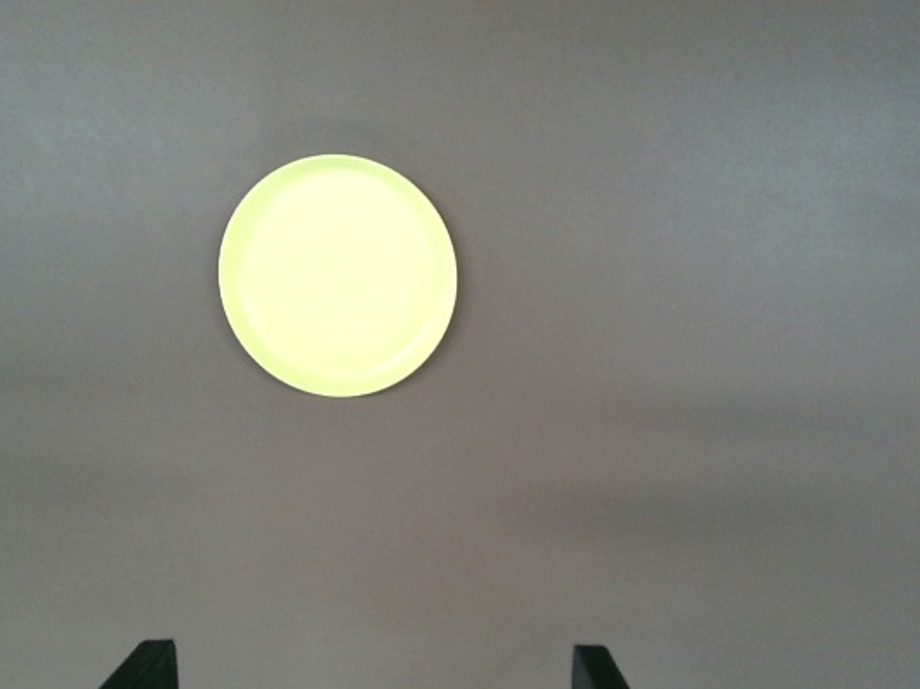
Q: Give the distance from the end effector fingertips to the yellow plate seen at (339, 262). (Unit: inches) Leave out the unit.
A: 16.3
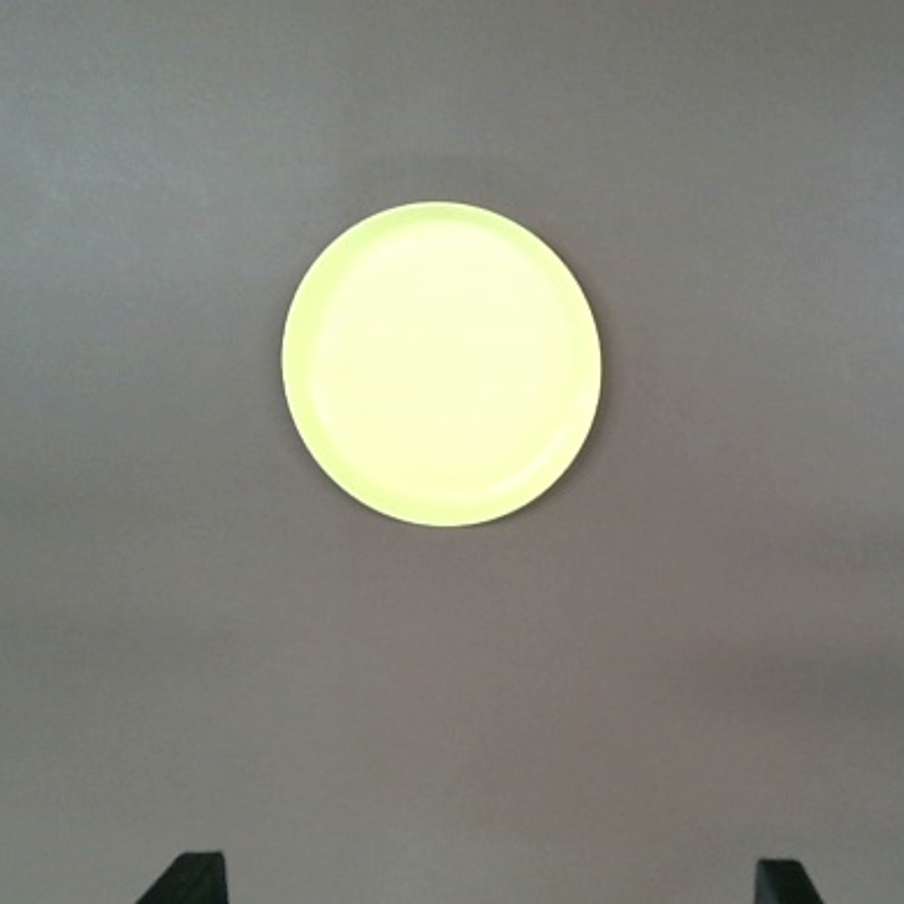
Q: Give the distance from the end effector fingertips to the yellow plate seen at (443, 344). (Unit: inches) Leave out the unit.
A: 16.3
